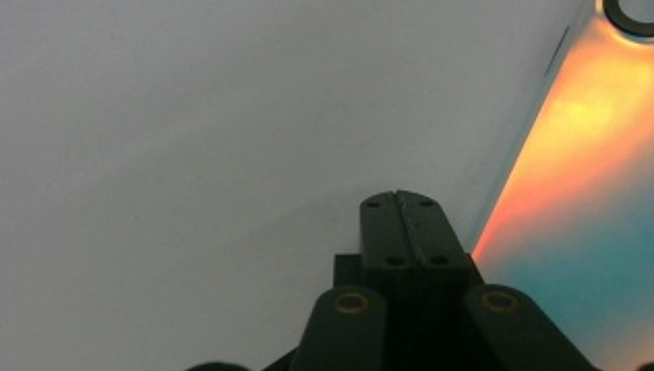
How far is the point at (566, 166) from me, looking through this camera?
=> 0.114 m
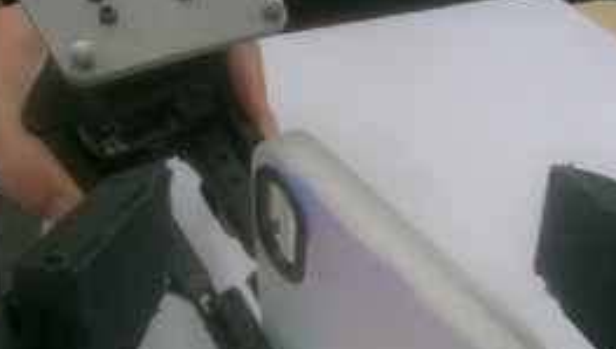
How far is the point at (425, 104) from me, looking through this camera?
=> 0.406 m
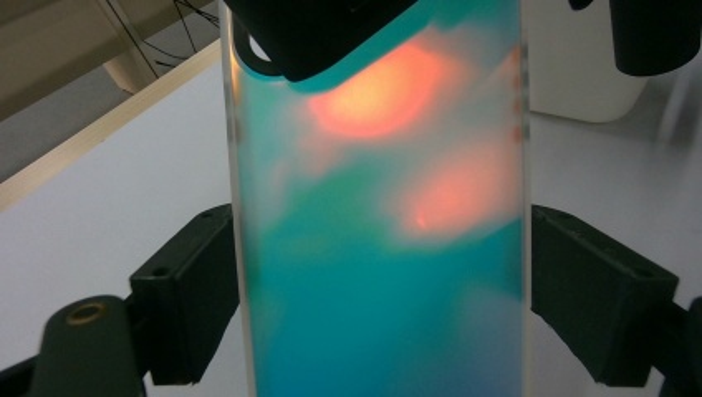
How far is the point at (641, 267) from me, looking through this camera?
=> 0.063 m
